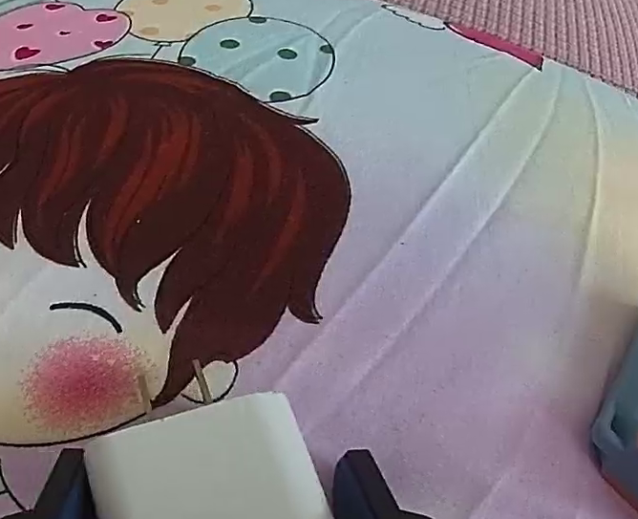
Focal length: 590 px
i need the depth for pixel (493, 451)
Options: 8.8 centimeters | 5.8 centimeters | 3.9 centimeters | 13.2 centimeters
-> 13.2 centimeters
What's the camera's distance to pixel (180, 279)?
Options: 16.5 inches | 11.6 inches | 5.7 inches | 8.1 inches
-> 5.7 inches
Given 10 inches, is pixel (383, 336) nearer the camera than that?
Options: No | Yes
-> Yes
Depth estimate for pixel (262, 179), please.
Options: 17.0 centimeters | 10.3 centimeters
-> 17.0 centimeters
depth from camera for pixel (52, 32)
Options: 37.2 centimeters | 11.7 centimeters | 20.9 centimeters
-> 20.9 centimeters
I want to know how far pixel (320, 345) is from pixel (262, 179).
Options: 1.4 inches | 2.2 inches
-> 2.2 inches
